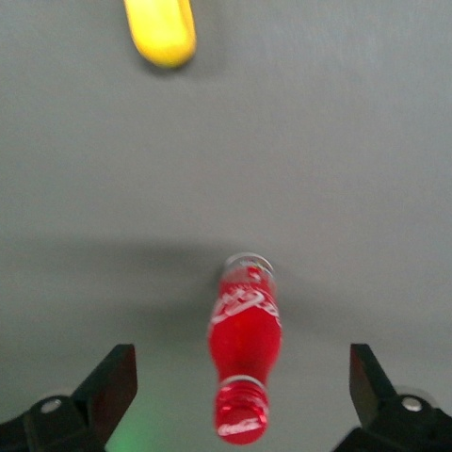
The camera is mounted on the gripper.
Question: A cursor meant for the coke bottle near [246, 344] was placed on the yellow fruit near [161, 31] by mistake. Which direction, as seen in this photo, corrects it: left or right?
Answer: right

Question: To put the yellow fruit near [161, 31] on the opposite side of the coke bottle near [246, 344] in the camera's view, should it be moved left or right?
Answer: right

